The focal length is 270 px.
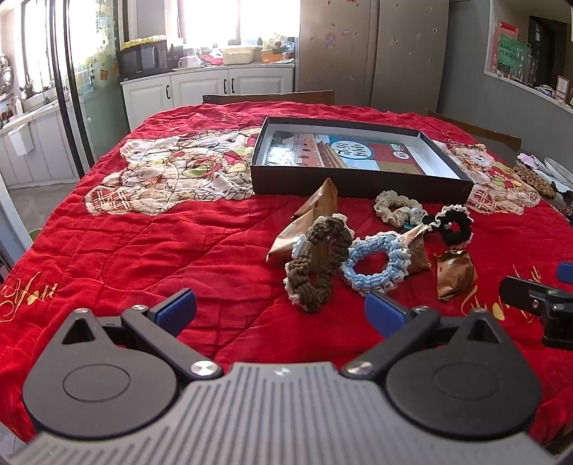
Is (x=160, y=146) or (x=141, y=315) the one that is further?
(x=160, y=146)

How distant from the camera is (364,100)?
138.8cm

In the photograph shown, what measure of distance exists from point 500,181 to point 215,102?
0.856m

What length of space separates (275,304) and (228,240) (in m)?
0.090

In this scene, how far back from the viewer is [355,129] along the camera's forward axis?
18.94 inches

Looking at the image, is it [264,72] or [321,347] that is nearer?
[321,347]

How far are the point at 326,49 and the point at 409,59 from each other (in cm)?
50.2

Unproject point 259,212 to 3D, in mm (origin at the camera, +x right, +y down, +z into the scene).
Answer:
(-27, -17, 306)

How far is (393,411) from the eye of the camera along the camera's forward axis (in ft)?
0.139

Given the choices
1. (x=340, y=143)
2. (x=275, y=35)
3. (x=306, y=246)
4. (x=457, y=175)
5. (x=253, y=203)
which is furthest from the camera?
(x=275, y=35)

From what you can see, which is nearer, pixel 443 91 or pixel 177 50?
pixel 443 91

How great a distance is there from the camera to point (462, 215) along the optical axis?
245 mm

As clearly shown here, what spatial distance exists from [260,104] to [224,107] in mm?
100

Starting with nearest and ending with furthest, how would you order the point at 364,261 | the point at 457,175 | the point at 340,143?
the point at 364,261 → the point at 457,175 → the point at 340,143

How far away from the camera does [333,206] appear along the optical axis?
0.280 m

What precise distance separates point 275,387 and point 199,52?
7.417ft

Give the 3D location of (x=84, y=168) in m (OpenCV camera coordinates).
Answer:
(-1.447, -0.429, 1.509)

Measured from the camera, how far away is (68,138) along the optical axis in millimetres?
1292

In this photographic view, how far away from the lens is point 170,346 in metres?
0.069

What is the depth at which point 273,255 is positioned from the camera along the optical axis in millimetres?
234

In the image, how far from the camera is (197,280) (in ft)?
0.744

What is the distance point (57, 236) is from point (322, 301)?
33.6cm

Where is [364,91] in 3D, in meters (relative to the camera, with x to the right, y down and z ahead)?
(0.472, -0.791, 1.358)
